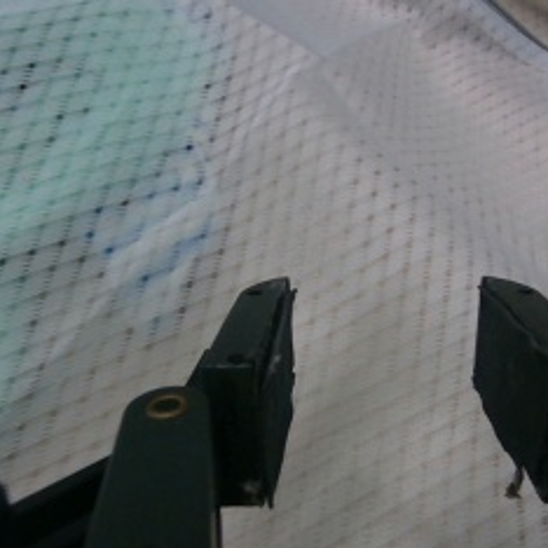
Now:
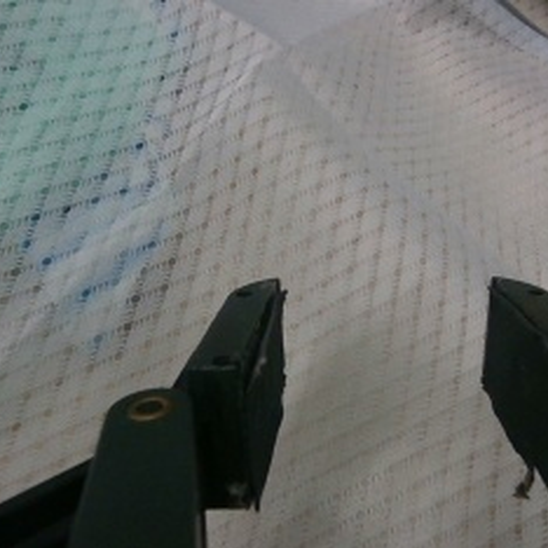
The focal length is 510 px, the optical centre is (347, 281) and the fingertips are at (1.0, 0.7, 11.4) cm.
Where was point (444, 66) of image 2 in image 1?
[458, 78]
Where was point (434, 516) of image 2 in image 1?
[440, 508]
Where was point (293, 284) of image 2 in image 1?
[334, 270]
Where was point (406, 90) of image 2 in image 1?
[424, 99]
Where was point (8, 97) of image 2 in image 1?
[72, 102]
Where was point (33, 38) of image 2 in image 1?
[94, 49]
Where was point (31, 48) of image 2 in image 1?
[92, 57]
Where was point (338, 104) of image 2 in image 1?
[367, 110]
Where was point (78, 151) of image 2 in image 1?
[135, 151]
